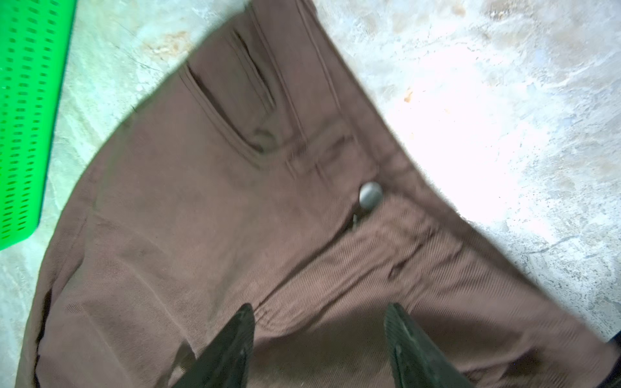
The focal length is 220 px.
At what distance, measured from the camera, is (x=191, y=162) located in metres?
0.188

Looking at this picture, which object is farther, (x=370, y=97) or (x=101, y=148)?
(x=101, y=148)

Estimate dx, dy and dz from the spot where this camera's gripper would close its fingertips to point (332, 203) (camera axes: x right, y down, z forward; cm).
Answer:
(1.2, -4.2, 7.4)

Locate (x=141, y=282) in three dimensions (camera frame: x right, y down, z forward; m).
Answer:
(-0.178, 0.086, 0.218)

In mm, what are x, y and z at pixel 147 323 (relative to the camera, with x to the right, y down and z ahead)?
(-180, 130, 228)

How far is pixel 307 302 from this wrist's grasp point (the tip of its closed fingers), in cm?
9.0

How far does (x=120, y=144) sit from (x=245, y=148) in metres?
0.138

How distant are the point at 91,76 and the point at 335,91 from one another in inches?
9.49

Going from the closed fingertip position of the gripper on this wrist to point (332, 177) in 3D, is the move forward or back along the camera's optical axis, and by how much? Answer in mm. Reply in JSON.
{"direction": "forward", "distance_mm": 72}

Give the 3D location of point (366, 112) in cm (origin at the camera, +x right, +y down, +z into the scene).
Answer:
(3.5, -5.4, 16.1)

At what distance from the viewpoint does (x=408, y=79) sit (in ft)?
0.506

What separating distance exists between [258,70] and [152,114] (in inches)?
4.33

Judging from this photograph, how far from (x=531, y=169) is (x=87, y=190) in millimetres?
393

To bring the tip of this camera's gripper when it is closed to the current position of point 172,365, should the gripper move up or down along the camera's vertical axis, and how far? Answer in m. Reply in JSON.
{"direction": "down", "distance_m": 0.123}

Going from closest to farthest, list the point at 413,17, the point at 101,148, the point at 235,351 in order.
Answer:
1. the point at 235,351
2. the point at 413,17
3. the point at 101,148

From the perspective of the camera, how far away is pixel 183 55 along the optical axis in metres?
0.186

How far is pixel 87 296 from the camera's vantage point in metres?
0.234

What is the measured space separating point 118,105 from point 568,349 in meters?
0.418

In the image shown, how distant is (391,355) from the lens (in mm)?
83

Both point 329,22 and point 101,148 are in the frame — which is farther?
point 101,148

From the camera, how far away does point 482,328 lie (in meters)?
0.164

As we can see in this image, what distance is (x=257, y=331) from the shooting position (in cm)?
19.2

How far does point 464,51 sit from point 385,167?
87 millimetres

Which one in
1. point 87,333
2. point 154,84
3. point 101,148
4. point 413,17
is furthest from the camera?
point 87,333

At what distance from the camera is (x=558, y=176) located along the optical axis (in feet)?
0.477

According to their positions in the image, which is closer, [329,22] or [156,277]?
[329,22]

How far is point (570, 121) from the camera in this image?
0.456 feet
